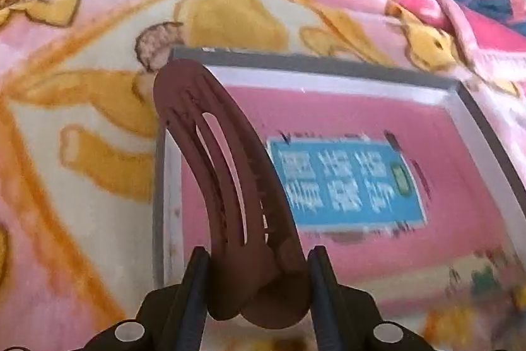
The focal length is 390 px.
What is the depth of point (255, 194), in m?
0.128
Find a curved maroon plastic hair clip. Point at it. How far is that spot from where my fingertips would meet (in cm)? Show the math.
Where the fingertips would meet: at (256, 267), depth ≈ 13.1 cm
Curved maroon plastic hair clip: at (226, 168), depth ≈ 13.2 cm
Ahead = object depth - fingertip depth = 13.2 - 13.1 = 0.1 cm
Right of the fingertips ≈ -1.0 cm
Down from the fingertips ≈ -3.4 cm
Distance = √(ahead² + right² + down²) = √(0.1² + (-1.0)² + (-3.4)²) = 3.5 cm
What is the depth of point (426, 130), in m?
0.362
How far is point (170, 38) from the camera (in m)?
0.368
